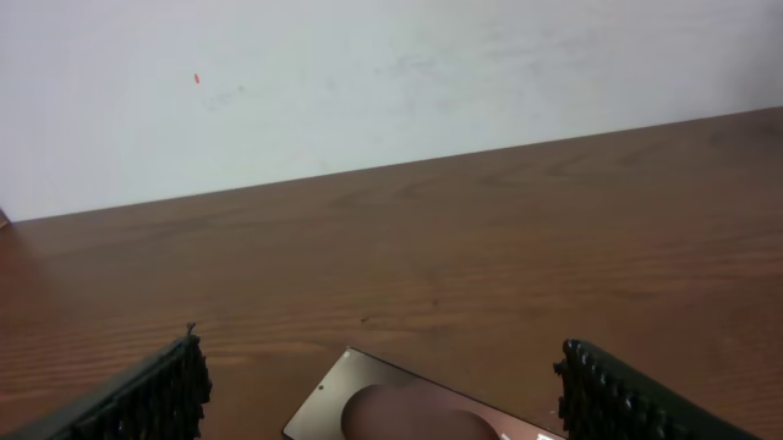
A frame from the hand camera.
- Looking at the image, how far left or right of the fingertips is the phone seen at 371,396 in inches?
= left 0.6
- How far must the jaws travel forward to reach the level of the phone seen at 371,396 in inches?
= 4.5
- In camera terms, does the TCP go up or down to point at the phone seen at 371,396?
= down
